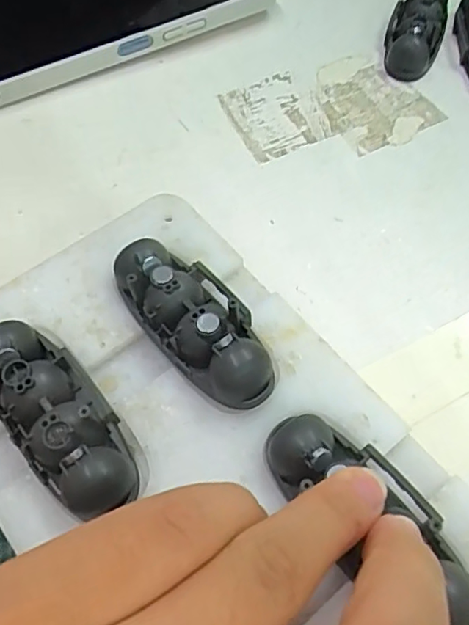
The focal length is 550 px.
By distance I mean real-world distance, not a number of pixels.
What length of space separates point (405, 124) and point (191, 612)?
8.30 inches

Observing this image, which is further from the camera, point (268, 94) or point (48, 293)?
point (268, 94)

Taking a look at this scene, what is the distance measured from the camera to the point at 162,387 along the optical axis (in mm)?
160

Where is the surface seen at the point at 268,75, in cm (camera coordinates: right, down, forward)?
(1.6, -10.7, 24.9)

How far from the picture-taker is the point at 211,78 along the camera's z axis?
0.249m

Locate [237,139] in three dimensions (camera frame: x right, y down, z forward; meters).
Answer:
(0.001, -0.072, 0.232)

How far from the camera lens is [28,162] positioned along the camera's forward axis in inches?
9.03

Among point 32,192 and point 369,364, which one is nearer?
point 369,364

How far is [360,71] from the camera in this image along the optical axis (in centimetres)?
25.0

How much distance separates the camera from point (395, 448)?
15.2 cm

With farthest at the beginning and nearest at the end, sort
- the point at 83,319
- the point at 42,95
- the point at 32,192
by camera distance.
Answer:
the point at 42,95, the point at 32,192, the point at 83,319

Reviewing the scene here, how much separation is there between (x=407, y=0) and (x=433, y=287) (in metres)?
0.153

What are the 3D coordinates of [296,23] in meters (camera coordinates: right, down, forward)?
(0.030, -0.139, 0.267)

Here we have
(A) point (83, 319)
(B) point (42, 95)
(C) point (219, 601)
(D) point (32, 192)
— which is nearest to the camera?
(C) point (219, 601)

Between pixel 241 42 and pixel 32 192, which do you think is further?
pixel 241 42

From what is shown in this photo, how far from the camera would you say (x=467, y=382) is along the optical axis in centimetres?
17.9

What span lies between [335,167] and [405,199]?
0.103 feet

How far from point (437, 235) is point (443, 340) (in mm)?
44

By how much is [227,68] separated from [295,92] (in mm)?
33

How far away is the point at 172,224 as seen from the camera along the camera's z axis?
7.42 inches

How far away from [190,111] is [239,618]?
20.6 centimetres

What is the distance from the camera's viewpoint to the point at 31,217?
220 millimetres

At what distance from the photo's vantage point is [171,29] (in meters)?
0.249
